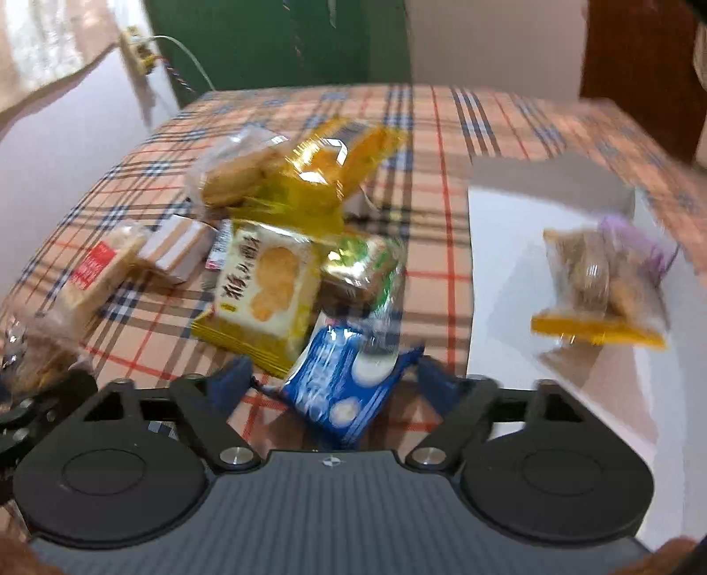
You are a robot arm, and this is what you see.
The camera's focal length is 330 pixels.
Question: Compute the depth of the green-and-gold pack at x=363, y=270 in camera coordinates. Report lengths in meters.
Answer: around 0.187 meters

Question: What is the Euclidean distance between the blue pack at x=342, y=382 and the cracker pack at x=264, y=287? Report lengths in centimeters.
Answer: around 6.8 centimeters

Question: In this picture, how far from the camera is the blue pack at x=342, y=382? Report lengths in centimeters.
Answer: around 13.0 centimeters

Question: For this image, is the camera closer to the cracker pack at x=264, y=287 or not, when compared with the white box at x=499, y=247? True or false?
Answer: true

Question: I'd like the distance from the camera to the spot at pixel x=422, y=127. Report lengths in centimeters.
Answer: around 33.7 centimeters

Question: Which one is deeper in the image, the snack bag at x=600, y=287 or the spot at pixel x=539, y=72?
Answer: the spot at pixel x=539, y=72

